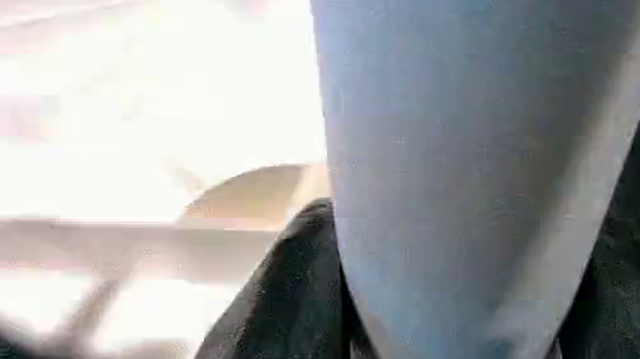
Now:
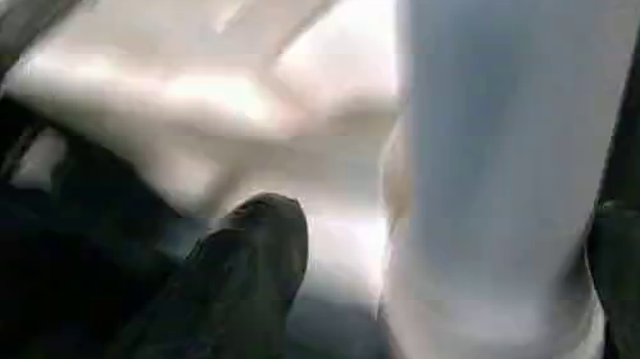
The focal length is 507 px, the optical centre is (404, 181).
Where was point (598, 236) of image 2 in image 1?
on the gripper
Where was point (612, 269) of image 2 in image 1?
on the gripper
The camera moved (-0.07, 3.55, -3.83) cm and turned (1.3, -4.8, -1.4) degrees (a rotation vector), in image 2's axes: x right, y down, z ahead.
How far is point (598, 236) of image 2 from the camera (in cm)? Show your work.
Match in image 1: it moves with the camera, so can't triangulate
Depth ≈ 8.8 cm
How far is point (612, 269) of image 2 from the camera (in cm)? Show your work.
Match in image 1: it moves with the camera, so can't triangulate
Depth ≈ 8.5 cm
